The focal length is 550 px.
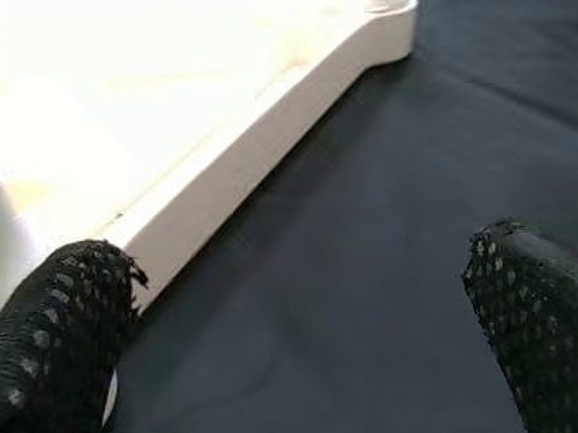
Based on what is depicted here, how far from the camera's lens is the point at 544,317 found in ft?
0.255

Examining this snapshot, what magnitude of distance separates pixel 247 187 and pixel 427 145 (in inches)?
3.54

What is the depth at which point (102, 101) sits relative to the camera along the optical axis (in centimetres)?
33.0

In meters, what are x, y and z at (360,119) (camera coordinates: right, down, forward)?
(0.038, -0.052, 0.298)

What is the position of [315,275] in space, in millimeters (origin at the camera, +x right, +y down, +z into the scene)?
(10, 22, 207)

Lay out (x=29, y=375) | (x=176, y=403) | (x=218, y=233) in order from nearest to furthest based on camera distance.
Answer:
(x=29, y=375) → (x=176, y=403) → (x=218, y=233)

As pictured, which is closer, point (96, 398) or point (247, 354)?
point (96, 398)

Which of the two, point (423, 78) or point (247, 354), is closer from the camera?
point (247, 354)

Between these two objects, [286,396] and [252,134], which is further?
[252,134]

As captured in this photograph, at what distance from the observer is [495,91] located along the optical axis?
30.7 centimetres

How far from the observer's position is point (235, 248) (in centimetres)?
22.2

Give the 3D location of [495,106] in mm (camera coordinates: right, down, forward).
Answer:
(106, -57, 293)

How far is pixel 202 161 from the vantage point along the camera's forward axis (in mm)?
223

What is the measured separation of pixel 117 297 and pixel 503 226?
0.215 feet

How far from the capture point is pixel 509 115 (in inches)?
11.23

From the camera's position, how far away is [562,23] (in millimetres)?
382

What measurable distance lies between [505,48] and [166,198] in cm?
25.2

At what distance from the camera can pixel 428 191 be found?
0.242 meters

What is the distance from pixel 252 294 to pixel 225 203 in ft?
0.167

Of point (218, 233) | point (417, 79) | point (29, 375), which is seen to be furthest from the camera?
point (417, 79)

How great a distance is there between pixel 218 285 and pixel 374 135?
12.4cm

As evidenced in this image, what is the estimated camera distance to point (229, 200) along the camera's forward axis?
238 millimetres

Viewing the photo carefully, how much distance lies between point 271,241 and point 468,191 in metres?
0.086
